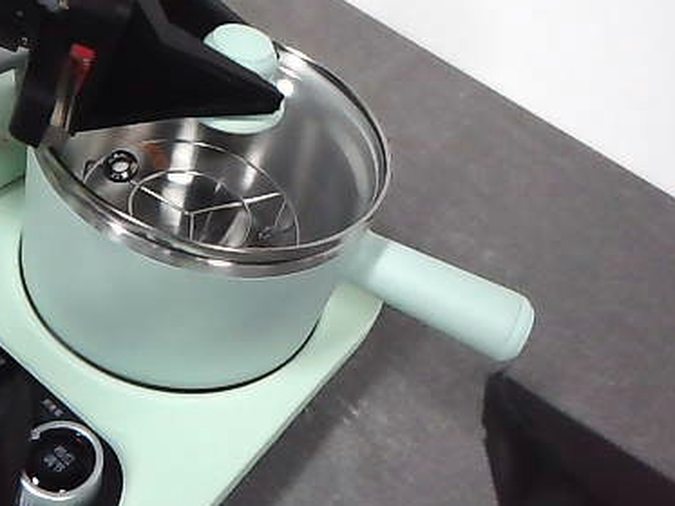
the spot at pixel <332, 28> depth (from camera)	28.3 in.
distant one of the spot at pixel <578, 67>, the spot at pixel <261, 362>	The spot at pixel <578, 67>.
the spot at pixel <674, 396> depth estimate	21.5 in.
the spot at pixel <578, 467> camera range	3.8 in.
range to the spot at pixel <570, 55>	27.1 in.
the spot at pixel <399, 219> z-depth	22.7 in.
